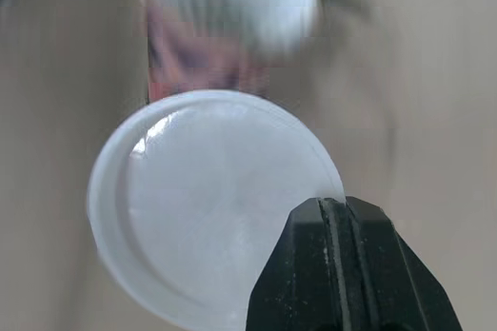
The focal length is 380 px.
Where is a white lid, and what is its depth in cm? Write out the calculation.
Location: (199, 179)
Edges: (131, 295), (275, 105)
Size in pixels = √((275 - 131)² + (295 - 105)²) = 238 px
Real size ≈ 6.8 cm
Depth = focal length · real size / size in pixels = 380 · 6.8 / 238 = 10.9 cm
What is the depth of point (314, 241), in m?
0.071
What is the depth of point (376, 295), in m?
0.060
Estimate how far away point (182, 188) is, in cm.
10.9
